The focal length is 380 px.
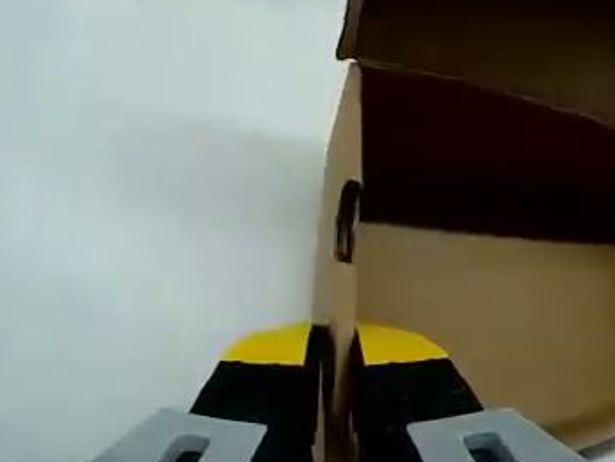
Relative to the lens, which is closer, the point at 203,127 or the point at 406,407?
the point at 406,407

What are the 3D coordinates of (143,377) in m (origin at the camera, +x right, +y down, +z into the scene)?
(-0.080, 0.075, 0.162)

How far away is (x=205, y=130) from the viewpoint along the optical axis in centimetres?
23.2

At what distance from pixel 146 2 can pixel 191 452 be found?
373 mm

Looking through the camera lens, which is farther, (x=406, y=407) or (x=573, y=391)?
(x=573, y=391)

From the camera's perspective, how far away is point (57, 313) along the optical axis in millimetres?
167

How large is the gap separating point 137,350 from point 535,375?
0.20 m

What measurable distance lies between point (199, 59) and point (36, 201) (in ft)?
0.54

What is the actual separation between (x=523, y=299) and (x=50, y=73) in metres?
0.38

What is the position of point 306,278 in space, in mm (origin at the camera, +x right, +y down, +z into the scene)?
(-1, 25, 197)

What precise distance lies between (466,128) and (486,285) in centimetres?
8.7

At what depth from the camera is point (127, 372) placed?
6.37 inches

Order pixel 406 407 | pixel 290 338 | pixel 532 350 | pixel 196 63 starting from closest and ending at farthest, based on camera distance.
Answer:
pixel 406 407 → pixel 290 338 → pixel 532 350 → pixel 196 63

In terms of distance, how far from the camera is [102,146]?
8.48 inches

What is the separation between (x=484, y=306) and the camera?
0.18m

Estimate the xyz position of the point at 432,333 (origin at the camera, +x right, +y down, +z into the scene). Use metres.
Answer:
(0.061, 0.053, 0.175)

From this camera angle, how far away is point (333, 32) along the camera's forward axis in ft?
0.98

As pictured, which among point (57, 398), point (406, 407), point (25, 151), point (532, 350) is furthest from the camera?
point (25, 151)

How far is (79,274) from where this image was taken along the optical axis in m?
0.18

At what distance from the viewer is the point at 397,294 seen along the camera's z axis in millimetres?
184

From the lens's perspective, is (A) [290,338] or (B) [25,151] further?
(B) [25,151]

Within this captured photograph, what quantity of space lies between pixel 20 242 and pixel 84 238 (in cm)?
4.8

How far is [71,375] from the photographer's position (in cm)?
15.5
